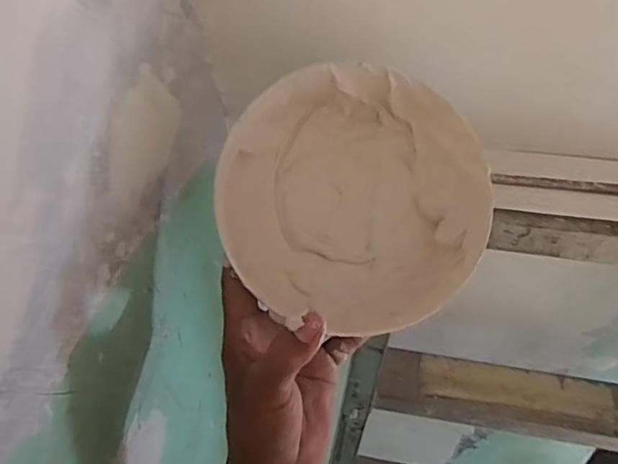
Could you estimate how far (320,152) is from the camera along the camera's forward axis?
0.412 meters

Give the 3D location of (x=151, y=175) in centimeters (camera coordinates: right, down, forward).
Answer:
(-10.7, -3.9, 38.0)

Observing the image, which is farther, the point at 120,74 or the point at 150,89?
the point at 150,89

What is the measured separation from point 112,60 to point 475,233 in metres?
0.250

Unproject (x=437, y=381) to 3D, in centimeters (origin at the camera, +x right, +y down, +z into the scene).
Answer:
(15.8, 18.3, 68.3)

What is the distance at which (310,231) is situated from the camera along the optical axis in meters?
0.404

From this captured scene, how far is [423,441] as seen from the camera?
4.643 ft

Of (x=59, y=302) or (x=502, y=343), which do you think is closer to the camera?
(x=59, y=302)

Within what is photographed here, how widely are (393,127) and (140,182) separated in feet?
0.614

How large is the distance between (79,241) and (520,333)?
2.086 feet

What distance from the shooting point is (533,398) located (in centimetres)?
66.1

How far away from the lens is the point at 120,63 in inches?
12.50

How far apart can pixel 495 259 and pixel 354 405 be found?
284 mm

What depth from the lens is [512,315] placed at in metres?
0.773

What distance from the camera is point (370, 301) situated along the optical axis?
39.0 cm

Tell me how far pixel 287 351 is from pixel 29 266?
14.5 centimetres

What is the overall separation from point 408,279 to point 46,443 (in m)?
0.248

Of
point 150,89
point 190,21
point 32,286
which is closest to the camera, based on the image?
point 32,286

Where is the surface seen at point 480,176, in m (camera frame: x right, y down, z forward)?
(0.116, -0.037, 0.378)

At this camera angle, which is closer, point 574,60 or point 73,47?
point 73,47

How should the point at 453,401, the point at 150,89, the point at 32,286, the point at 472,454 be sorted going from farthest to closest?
1. the point at 472,454
2. the point at 453,401
3. the point at 150,89
4. the point at 32,286

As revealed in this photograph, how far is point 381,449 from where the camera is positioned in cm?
145.4

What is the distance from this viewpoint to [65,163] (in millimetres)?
281
